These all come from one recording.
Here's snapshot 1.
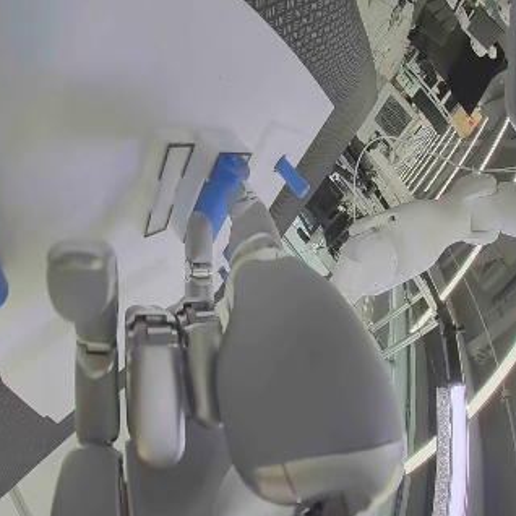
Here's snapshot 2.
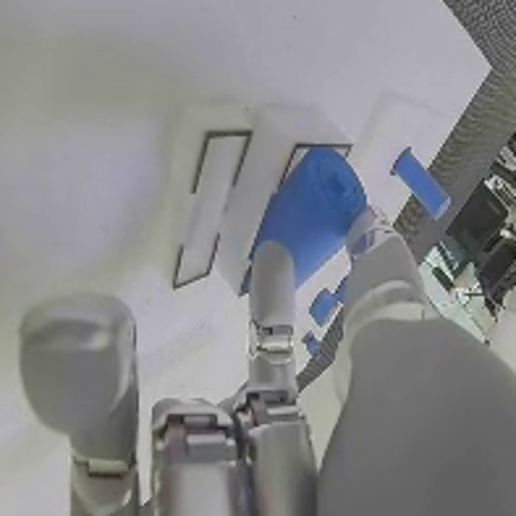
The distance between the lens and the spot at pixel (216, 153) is 0.11 m.
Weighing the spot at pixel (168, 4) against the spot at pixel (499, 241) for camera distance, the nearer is the spot at pixel (168, 4).
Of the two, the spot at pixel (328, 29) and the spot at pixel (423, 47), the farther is the spot at pixel (423, 47).
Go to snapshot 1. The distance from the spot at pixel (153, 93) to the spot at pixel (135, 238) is 0.08 m.
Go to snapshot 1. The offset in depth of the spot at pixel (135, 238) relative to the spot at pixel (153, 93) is 0.05 m.
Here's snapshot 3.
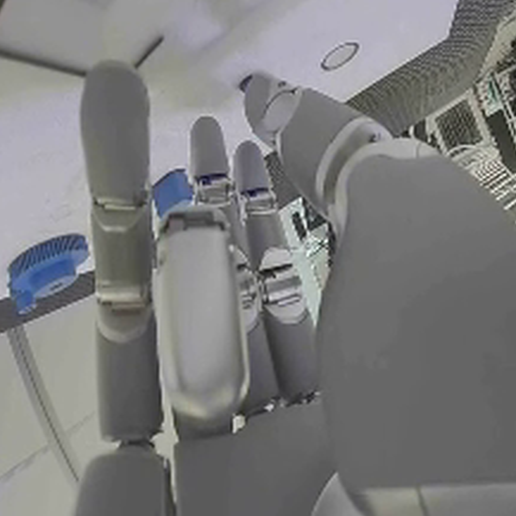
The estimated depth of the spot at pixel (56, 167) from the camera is 0.13 m.
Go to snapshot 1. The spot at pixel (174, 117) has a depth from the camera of 0.10 m.
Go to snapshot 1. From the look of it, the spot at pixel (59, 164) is 0.06 m from the camera.
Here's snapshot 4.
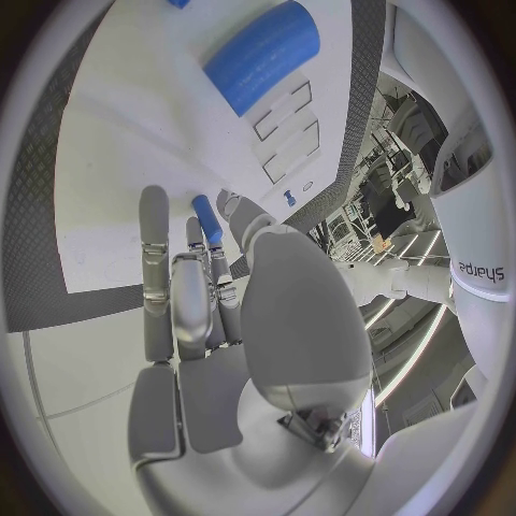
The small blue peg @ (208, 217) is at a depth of 0.13 m.
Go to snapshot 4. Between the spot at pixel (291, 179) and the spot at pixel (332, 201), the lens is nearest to the spot at pixel (291, 179).
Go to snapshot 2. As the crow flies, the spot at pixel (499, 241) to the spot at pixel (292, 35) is 1.84 m.
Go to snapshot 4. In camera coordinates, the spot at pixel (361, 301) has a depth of 0.32 m.
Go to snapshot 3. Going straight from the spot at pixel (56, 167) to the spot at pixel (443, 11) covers 0.22 m.
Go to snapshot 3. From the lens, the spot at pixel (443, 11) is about 0.15 m away.
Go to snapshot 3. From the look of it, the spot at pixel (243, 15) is 0.10 m from the camera.
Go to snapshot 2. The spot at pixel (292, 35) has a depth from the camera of 0.12 m.
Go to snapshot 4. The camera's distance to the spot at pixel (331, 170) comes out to 0.23 m.
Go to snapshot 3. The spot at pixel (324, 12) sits 0.11 m from the camera.
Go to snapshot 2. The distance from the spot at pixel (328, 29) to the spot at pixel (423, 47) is 0.08 m.
